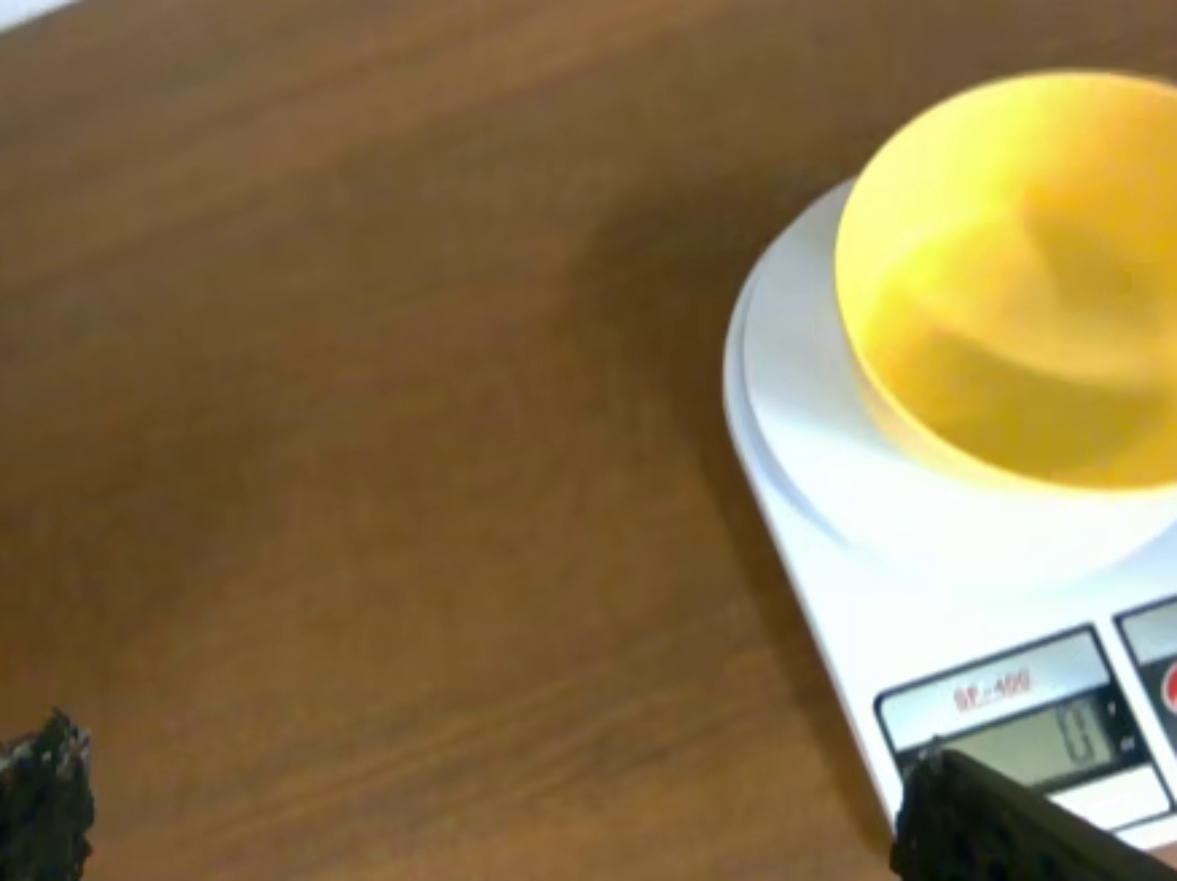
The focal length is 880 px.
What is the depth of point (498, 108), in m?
0.37
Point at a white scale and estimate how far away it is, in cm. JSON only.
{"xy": [1143, 678], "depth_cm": 25.0}
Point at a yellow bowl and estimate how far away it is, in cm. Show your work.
Location: (1095, 275)
Opposite edges: (1095, 73), (1095, 490)
Size in pixels = 490 - 73 = 417 px
Physical size ≈ 11.3 cm
Distance = focal length × physical size / size in pixels = 880 × 11.3 / 417 = 23.8 cm
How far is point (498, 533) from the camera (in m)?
0.32
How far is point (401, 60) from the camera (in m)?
0.39
